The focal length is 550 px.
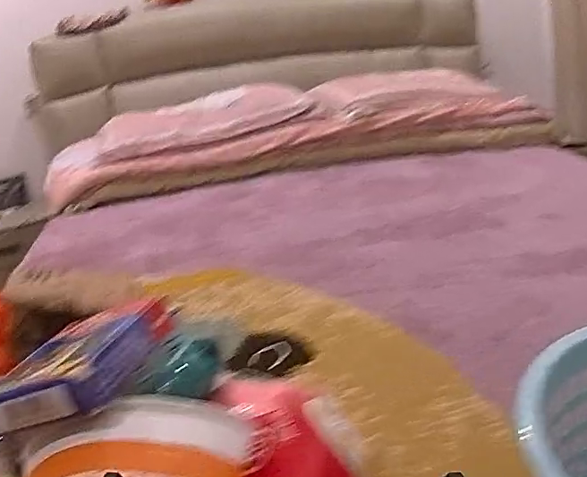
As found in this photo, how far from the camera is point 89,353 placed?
0.689 feet

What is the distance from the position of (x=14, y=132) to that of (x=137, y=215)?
1240 millimetres

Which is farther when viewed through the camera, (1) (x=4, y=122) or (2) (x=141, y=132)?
(1) (x=4, y=122)

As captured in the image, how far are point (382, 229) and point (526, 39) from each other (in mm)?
2045

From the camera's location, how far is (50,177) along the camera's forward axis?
1.70 m

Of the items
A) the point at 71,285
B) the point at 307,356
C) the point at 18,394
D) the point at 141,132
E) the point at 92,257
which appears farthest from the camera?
the point at 141,132

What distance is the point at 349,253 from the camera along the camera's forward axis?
3.347ft

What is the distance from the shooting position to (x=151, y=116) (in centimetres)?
178.7

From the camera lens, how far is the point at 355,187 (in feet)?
4.87

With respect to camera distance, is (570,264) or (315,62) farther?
(315,62)

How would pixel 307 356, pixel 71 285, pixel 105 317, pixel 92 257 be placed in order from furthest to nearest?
1. pixel 92 257
2. pixel 307 356
3. pixel 71 285
4. pixel 105 317

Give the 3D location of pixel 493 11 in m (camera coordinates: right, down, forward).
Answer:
(0.991, -1.196, 2.514)

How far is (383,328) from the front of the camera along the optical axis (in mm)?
366

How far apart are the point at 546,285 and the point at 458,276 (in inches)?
5.88

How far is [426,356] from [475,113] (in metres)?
1.72

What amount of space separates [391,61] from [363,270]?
1632 millimetres

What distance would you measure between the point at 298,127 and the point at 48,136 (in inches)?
43.64

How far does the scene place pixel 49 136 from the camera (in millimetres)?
2133

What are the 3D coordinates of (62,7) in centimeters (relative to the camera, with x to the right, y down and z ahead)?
(-99.4, -106.8, 214.6)

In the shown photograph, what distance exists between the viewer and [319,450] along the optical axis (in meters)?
0.20

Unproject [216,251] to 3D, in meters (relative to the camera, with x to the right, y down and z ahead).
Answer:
(-0.154, 0.025, 1.108)

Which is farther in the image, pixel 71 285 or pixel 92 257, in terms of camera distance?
pixel 92 257

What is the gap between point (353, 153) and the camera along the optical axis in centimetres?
173.4
